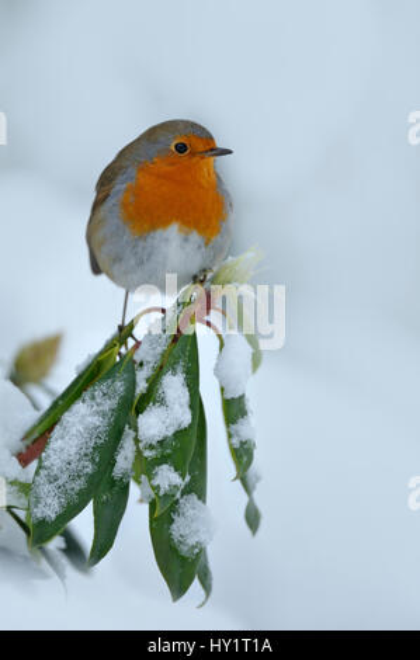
need width of the green leaf near <163, 523>
[centimeters] 2.5
What's farther from the viewpoint: the bird perched on branch near <160, 208> or the green leaf near <163, 523>? bird perched on branch
For a two-finger grasp, how wide is the bird perched on branch near <160, 208>? [centimeters] 7.6
